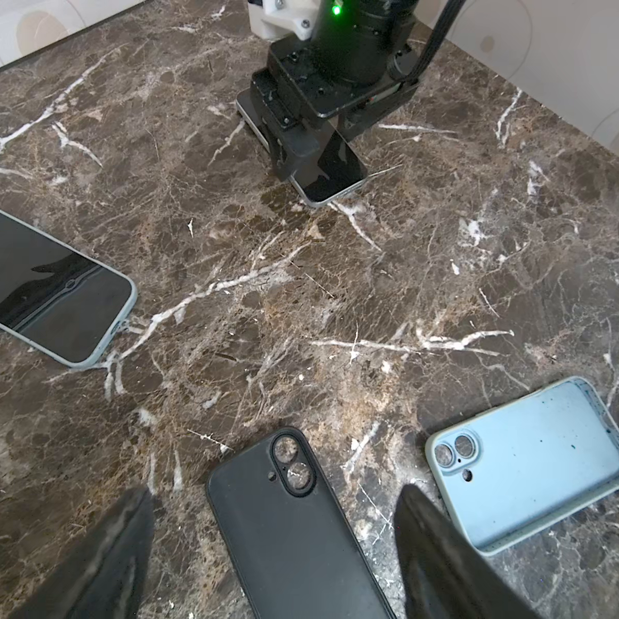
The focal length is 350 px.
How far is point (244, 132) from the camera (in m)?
0.35
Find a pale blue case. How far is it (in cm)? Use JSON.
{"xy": [533, 471], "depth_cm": 25.1}
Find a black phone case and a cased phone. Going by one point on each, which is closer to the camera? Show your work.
Black phone case: pixel (296, 530), depth ≈ 22.4 cm
Cased phone: pixel (28, 287), depth ≈ 26.4 cm
Depths: 22.4 < 26.4
Closer to the camera: black phone case
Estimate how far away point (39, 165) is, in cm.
31.7
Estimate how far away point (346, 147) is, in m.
0.34
